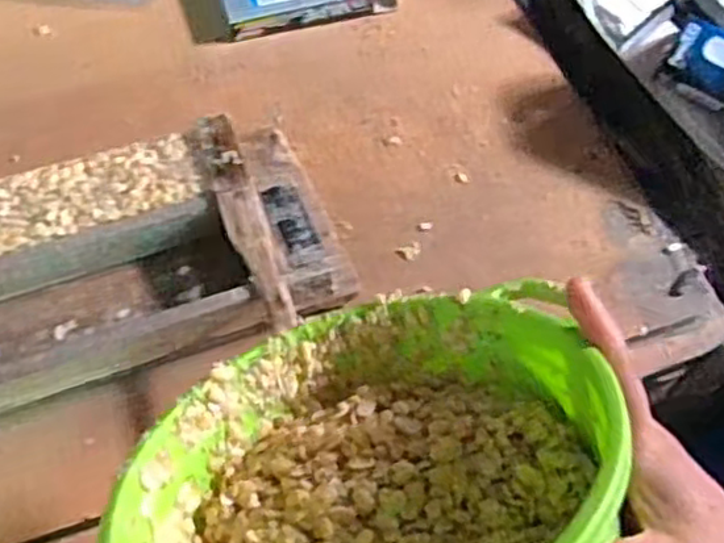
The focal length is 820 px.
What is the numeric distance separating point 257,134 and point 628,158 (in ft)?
1.073

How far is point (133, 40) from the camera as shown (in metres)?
0.715

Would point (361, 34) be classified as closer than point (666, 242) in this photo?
No

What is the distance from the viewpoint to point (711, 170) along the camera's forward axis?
2.176 ft

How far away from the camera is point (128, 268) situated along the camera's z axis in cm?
57.2

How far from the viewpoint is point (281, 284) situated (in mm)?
531

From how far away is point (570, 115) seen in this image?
2.313 ft

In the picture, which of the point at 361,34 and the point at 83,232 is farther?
the point at 361,34

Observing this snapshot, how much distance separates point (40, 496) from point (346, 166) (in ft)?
1.045

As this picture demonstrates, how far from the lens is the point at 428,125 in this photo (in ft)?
2.267

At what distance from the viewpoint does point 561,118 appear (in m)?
0.703

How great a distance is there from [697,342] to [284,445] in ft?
1.151

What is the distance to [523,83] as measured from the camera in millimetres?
710

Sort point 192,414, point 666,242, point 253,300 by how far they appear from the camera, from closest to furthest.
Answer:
1. point 192,414
2. point 253,300
3. point 666,242

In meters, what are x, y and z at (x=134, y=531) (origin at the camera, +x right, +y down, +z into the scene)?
(-0.093, 0.103, 0.354)

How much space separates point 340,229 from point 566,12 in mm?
327

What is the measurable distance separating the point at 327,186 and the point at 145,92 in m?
0.182

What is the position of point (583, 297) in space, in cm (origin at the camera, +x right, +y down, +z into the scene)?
(9.3, 0.9, 35.0)

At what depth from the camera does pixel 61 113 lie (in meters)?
0.670

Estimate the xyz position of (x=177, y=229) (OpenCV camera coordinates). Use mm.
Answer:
(-128, -32, 567)

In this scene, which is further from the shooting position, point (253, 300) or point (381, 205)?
point (381, 205)

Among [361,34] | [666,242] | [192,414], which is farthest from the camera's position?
[361,34]

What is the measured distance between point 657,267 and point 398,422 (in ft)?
1.081
